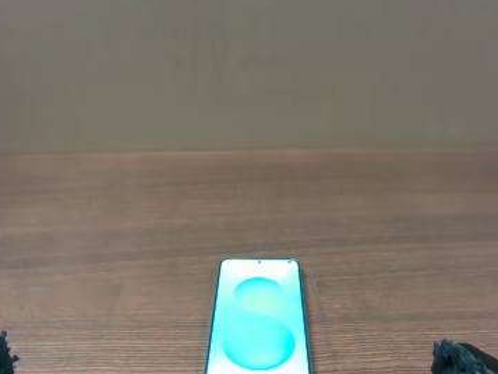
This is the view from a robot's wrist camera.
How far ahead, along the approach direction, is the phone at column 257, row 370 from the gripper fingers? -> Approximately 14 centimeters.
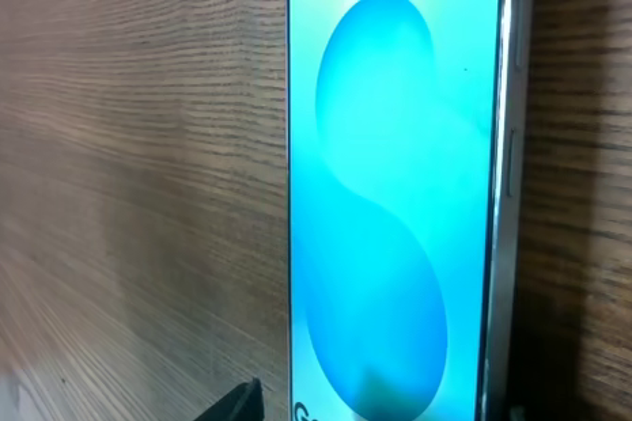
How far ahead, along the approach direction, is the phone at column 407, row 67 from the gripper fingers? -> Approximately 2 centimeters.
